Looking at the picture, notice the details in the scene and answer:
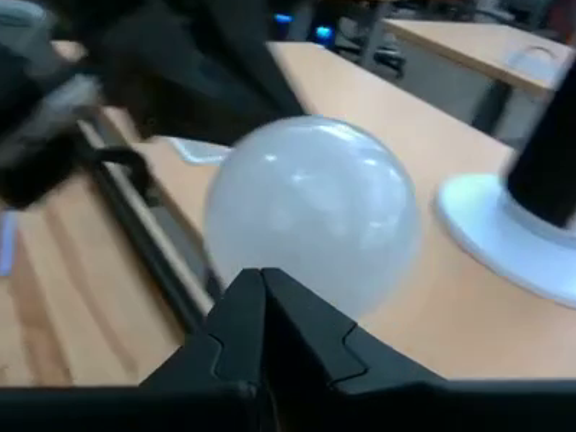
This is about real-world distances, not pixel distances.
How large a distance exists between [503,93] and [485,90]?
60 mm

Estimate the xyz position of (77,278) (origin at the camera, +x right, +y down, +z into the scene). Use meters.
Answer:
(-0.207, 0.061, 0.444)

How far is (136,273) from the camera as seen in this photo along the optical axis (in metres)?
0.470

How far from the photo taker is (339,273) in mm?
133

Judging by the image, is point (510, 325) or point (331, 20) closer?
point (510, 325)

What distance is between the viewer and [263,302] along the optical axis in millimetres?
88

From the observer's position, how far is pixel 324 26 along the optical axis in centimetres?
287.8

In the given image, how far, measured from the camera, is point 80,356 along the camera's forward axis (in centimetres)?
37.7

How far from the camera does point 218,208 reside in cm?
13.9

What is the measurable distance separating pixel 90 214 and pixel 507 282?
509mm

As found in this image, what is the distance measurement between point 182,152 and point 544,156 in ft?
1.545

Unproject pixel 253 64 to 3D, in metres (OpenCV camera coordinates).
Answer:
(-0.013, -0.055, 0.172)

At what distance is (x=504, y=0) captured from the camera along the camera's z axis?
14.717 feet

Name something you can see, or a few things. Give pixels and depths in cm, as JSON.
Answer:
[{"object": "bulb", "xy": [311, 213], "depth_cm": 13.0}]

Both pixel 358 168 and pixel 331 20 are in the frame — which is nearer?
pixel 358 168

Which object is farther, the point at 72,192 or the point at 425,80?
the point at 425,80

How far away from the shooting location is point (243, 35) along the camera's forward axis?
174 mm

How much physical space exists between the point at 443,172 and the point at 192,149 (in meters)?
0.429
